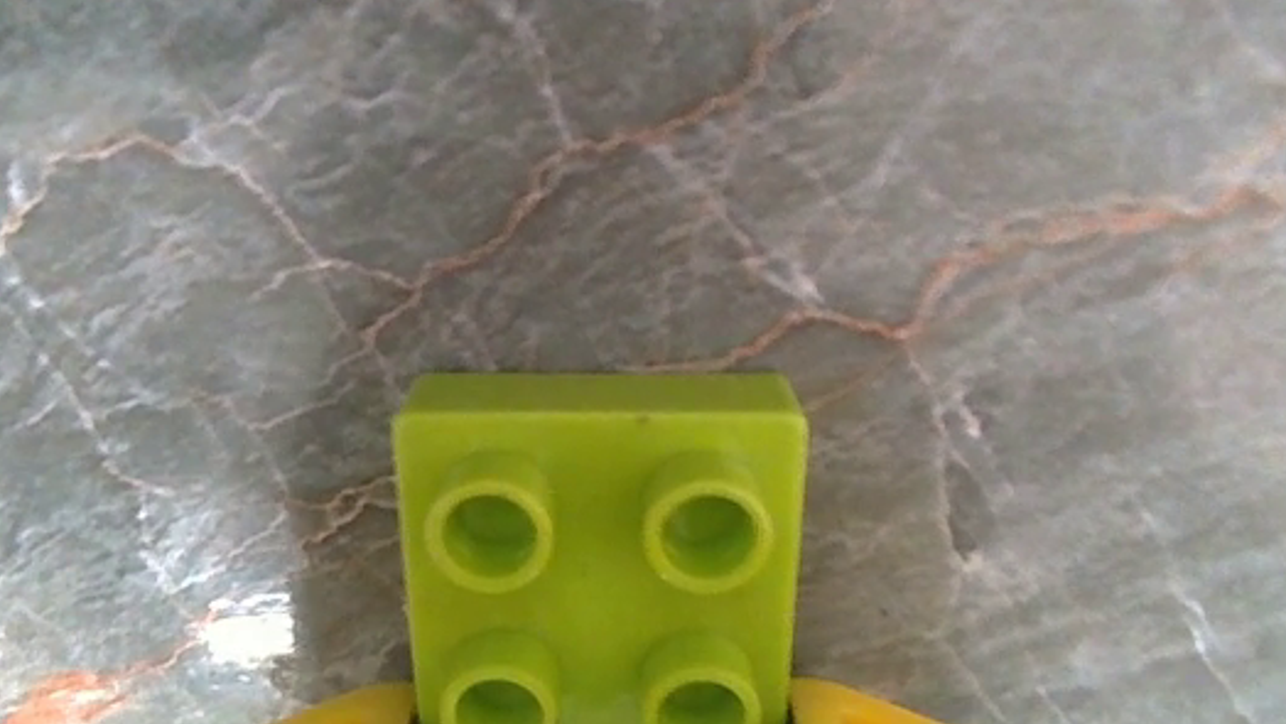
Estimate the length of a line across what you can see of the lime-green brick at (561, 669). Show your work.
Real size ≈ 3.1 cm
Endpoints: (415, 670), (788, 668)
Size in the image = √((788 - 415)² + (670 - 668)²) = 373 px
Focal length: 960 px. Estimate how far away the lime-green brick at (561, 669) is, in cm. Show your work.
Depth = focal length × real size / size in the image = 960 × 3.1 / 373 = 8.0 cm
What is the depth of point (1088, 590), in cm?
8.7
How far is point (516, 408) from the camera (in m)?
0.074
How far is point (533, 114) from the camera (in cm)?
7.4
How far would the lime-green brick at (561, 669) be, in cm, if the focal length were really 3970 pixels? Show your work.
Depth = focal length × real size / size in the image = 3970 × 3.1 / 373 = 33.0 cm
